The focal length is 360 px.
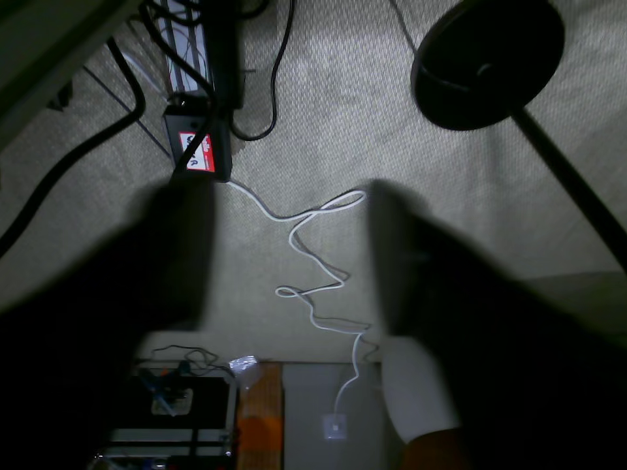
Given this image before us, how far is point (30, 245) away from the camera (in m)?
0.879

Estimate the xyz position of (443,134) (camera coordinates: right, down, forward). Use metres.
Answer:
(0.255, -0.199, 0.726)

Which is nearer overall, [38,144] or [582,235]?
[38,144]

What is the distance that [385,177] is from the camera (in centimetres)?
79.6

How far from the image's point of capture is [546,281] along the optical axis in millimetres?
1145

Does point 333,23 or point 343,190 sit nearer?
point 333,23

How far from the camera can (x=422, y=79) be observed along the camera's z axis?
2.011 feet

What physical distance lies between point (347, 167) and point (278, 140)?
0.524 ft

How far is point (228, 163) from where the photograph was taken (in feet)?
2.220

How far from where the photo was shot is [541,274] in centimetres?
111.3

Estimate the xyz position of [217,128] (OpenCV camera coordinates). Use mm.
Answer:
(-170, -189, 623)

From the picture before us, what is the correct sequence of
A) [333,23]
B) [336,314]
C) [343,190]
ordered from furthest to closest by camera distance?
[336,314] > [343,190] > [333,23]

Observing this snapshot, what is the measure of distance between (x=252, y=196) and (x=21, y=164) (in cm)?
48.8

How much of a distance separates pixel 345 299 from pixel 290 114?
66.9 cm

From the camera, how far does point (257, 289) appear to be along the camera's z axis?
1.094 metres

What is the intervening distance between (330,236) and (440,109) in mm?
401

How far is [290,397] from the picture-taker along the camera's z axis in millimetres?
1737

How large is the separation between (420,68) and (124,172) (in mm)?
609

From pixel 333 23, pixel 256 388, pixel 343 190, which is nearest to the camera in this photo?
pixel 333 23

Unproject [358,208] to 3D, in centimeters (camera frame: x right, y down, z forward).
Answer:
(10.6, -6.3, 86.3)

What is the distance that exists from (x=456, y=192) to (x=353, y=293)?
0.452 m

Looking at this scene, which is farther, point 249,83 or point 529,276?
point 529,276

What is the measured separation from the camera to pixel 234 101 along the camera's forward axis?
60.6cm
